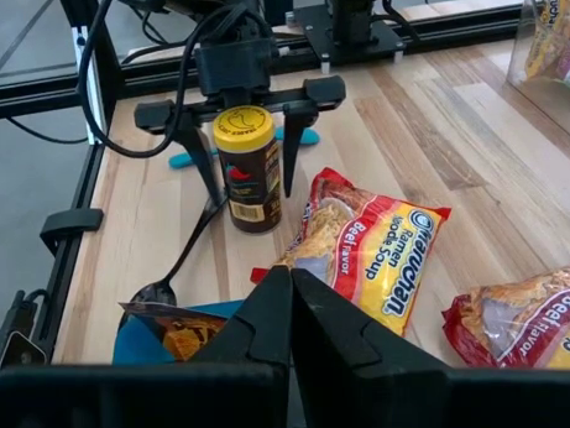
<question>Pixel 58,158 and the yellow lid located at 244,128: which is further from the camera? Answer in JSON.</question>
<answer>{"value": "pixel 58,158"}</answer>
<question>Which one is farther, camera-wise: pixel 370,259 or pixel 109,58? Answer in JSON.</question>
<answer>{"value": "pixel 109,58"}</answer>
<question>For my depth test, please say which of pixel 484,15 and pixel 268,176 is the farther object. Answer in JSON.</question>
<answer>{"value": "pixel 484,15"}</answer>
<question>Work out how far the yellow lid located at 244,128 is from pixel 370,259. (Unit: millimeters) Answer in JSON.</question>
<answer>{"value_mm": 137}</answer>
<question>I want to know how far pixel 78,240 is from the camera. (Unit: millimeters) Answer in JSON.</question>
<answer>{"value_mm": 381}</answer>
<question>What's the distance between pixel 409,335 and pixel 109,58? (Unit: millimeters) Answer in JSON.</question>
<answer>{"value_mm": 507}</answer>
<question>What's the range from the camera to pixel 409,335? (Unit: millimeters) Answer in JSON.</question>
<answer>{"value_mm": 299}</answer>
